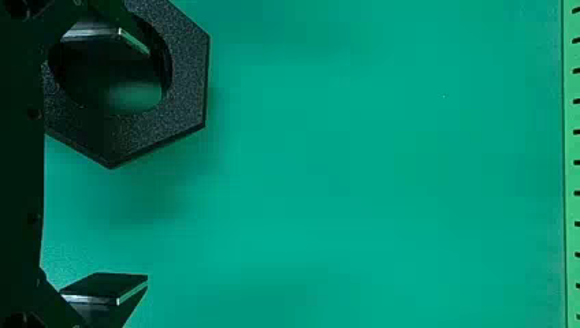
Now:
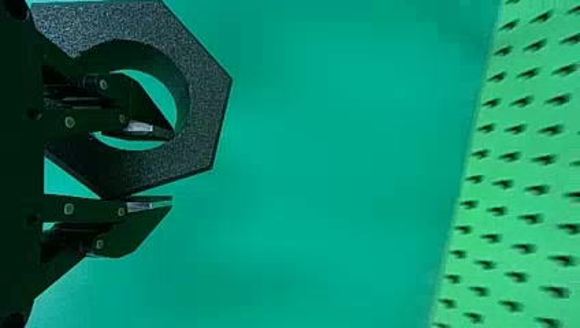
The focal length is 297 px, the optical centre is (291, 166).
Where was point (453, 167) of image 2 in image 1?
[551, 123]
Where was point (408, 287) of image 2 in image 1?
[530, 277]
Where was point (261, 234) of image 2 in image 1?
[351, 243]
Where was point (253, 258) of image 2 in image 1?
[347, 275]
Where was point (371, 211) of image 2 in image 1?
[470, 191]
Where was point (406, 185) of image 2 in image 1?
[503, 153]
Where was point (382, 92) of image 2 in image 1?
[454, 50]
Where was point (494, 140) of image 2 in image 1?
out of view
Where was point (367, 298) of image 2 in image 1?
[486, 299]
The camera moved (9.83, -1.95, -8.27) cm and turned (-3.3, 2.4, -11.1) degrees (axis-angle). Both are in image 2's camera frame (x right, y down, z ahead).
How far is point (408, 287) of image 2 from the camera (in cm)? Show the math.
Match in image 1: (530, 277)
Lens distortion: small
With the camera's turn undone = (530, 277) rotated by (3.3, -2.4, 11.1) degrees = (483, 295)
Parallax in x = 483 − 408 = 75 px
Pixels from centre = 483 − 291 = 192 px
Depth = (focal length × move right − pixels from centre × move ahead) ÷ parallax = (297 × 9.83 − 192 × (-8.27)) ÷ 75 = (2919.51 − (-1587.84)) ÷ 75 = 4507.35 ÷ 75 = 60.1 cm
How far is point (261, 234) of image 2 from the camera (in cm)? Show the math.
Match in image 1: (351, 243)
Lens distortion: small
With the camera's turn undone = (351, 243) rotated by (3.3, -2.4, 11.1) degrees = (324, 233)
Parallax in x = 324 − 261 = 63 px
Pixels from centre = 324 − 291 = 33 px
Depth = (focal length × move right − pixels from centre × move ahead) ÷ parallax = (297 × 9.83 − 33 × (-8.27)) ÷ 63 = (2919.51 − (-272.91)) ÷ 63 = 3192.42 ÷ 63 = 50.7 cm
